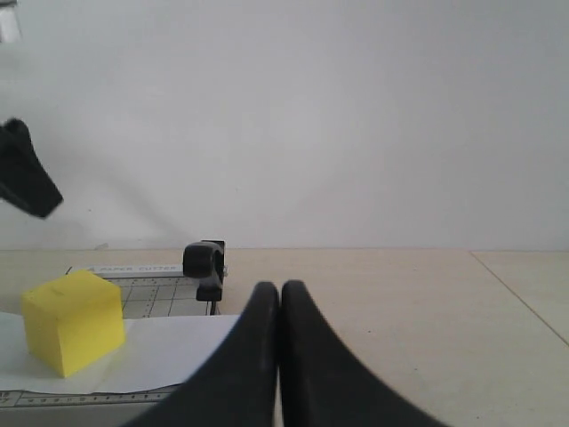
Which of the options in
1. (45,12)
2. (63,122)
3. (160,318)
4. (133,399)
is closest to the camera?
(133,399)

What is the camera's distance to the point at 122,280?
0.542 meters

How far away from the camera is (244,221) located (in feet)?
2.284

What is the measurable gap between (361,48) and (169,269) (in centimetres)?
38.9

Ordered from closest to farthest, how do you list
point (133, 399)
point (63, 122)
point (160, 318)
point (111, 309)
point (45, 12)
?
1. point (133, 399)
2. point (111, 309)
3. point (160, 318)
4. point (45, 12)
5. point (63, 122)

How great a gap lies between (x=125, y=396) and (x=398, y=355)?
281 mm

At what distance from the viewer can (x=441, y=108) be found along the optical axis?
638 mm

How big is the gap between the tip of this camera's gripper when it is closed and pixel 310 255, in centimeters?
58.3

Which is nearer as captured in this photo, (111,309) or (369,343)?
(111,309)

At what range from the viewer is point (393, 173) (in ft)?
2.210

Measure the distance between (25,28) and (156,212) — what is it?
0.987 ft

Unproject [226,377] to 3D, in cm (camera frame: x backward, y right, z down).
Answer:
(-7.3, -0.9, 3.1)

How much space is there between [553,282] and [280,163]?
43.0 centimetres

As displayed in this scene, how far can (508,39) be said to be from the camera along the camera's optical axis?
23.78 inches

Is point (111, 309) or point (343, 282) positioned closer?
point (111, 309)

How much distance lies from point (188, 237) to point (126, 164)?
0.148 m

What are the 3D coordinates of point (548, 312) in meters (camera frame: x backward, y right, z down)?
(-0.565, 0.341, 0.158)

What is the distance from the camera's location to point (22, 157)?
0.998 feet

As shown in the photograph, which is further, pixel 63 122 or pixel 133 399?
pixel 63 122

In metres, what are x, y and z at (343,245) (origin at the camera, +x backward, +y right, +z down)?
(-0.719, 0.104, 0.093)

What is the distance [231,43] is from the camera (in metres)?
0.593

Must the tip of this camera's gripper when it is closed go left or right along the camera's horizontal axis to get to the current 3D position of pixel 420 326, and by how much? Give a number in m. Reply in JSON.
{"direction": "right", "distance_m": 0.169}

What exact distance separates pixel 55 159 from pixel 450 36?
0.584 meters

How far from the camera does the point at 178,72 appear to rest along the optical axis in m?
0.606

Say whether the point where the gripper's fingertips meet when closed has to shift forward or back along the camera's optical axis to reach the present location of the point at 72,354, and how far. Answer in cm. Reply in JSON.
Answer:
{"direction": "forward", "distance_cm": 26.5}

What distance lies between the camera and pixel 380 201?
0.691 metres

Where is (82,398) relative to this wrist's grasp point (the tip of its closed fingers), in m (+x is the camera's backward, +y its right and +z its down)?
(-0.245, -0.163, 0.138)
